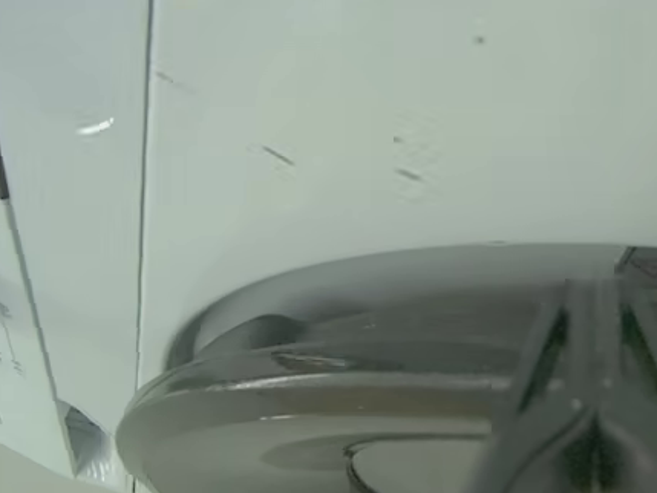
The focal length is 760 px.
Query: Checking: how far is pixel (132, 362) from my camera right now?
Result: 0.341m.
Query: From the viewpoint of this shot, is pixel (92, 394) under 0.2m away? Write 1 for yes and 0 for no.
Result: 0
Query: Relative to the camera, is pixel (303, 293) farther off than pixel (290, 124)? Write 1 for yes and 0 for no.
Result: 1
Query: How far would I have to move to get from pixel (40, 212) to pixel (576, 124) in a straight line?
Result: 0.174m.
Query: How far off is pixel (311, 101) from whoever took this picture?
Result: 0.183m.
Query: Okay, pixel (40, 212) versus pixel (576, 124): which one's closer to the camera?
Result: Pixel (576, 124).
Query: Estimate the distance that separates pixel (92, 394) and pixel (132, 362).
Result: 0.053m.
